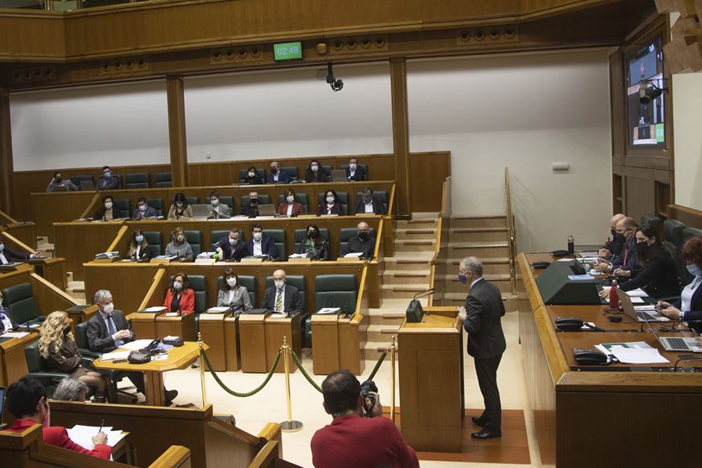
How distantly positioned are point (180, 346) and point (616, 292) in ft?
12.8

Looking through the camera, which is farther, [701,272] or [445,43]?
[445,43]

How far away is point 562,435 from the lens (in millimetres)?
3120

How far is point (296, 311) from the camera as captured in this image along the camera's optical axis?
812cm

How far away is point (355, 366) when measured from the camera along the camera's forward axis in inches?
297

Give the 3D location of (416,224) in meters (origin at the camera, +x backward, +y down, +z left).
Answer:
(-11.32, -0.17, -1.09)

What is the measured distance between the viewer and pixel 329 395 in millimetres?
2810

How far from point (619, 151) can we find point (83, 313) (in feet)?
27.8

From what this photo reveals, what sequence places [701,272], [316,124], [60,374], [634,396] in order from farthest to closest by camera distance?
[316,124]
[60,374]
[701,272]
[634,396]

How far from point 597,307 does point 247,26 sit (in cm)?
864

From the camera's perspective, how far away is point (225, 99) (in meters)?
13.9

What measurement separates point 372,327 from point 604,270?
3.22 meters

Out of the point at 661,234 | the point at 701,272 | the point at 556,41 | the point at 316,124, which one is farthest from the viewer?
the point at 316,124

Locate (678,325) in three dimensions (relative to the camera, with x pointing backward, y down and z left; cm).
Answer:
(-432, 56, -202)

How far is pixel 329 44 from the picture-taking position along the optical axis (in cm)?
1154

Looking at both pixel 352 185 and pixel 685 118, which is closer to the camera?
pixel 685 118

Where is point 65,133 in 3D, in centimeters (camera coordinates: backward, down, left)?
(-1452, -223, 635)

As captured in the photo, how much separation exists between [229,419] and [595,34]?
27.6 feet

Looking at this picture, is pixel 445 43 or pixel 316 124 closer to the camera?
pixel 445 43

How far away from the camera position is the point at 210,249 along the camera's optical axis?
980 cm

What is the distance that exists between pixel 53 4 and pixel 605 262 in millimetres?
11255

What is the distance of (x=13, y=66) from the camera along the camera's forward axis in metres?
12.8

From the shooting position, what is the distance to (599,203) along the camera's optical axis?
1217 cm
